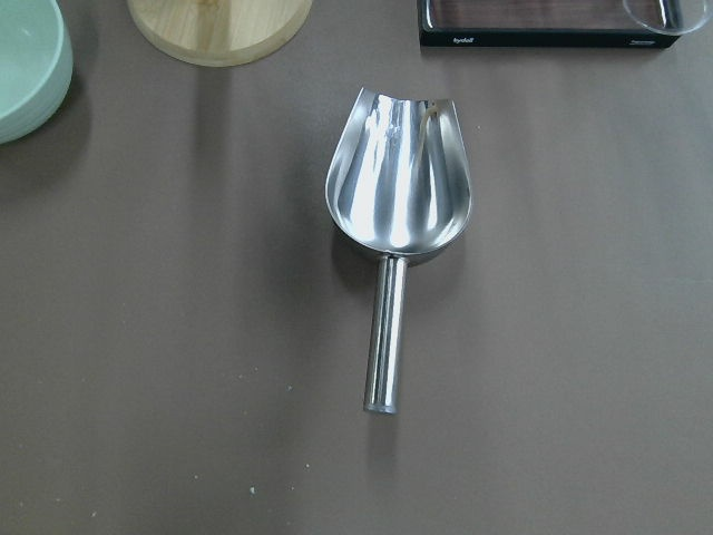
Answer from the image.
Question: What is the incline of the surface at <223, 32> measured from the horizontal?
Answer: ~1 degree

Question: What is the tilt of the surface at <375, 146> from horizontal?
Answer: ~19 degrees

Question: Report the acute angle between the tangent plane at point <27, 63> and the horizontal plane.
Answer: ~14 degrees

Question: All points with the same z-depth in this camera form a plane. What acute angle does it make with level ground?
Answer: ~15 degrees

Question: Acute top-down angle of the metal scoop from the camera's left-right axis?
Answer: ~88 degrees

